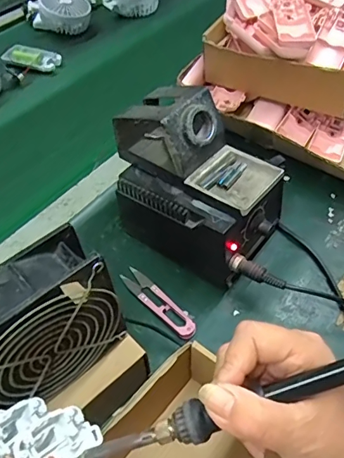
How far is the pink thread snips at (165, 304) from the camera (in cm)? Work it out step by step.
Opposite edges: (121, 274), (191, 338)
Real span ≈ 9.6 cm
Span in the image = sqrt((191 - 121)^2 + (338 - 274)^2) = 95 px
Focal length ≈ 450 px
Distance = focal length * real span / span in the image = 450 * 9.6 / 95 = 45.5 cm
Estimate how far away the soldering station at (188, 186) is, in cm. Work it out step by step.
Opposite edges: (206, 87), (206, 279)
Real span ≈ 19.6 cm
Span in the image = 279 - 87 = 192 px
Distance = focal length * real span / span in the image = 450 * 19.6 / 192 = 45.9 cm
